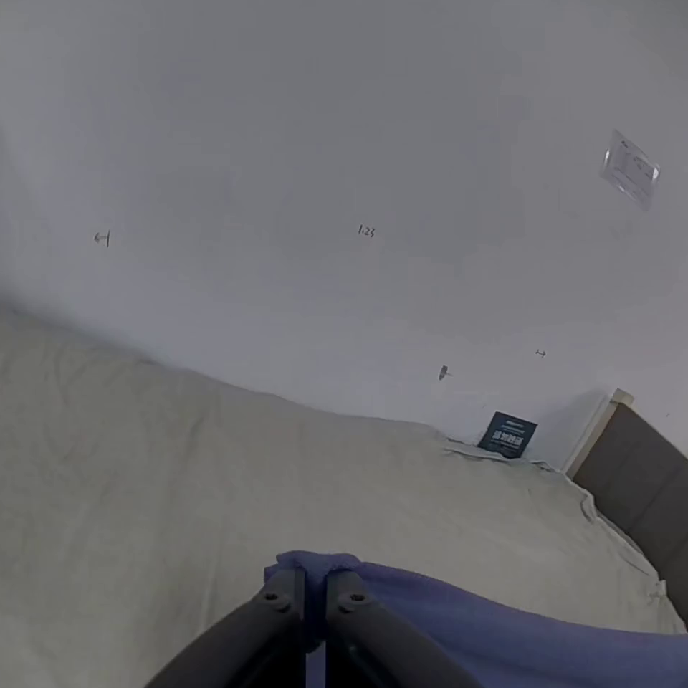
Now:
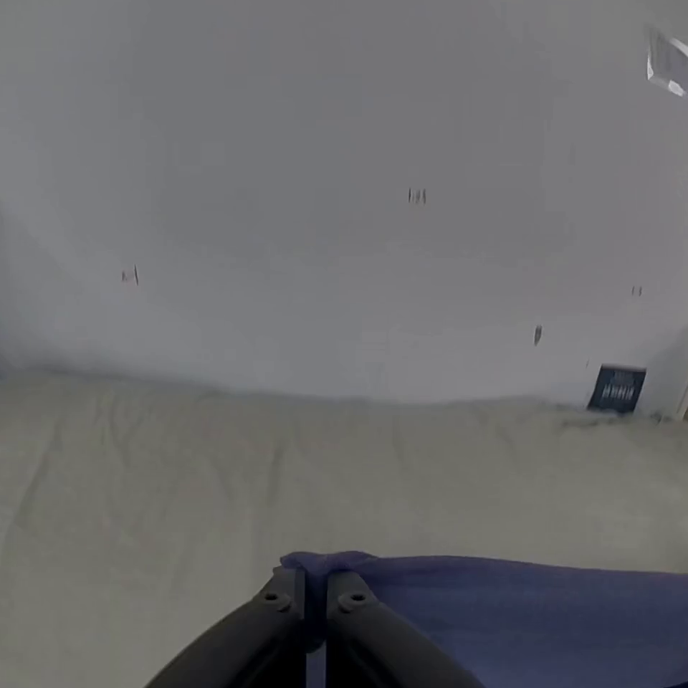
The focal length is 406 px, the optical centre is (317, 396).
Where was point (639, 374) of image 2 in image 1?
[530, 426]
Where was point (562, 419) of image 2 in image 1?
[451, 450]
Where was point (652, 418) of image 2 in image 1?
[535, 466]
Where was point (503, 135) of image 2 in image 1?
[454, 199]
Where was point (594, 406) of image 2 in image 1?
[483, 446]
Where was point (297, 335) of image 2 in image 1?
[235, 327]
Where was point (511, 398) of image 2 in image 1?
[409, 423]
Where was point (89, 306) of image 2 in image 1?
[57, 257]
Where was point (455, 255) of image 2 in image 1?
[386, 290]
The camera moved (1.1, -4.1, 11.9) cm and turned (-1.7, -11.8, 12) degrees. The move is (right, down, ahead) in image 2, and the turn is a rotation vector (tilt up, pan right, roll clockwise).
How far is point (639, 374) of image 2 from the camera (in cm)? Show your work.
Same point in image 1: (530, 426)
Lens distortion: too large to triangulate
Estimated depth ≈ 90.0 cm
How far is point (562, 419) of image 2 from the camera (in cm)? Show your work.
Same point in image 1: (451, 450)
Lens distortion: too large to triangulate
Estimated depth ≈ 86.2 cm
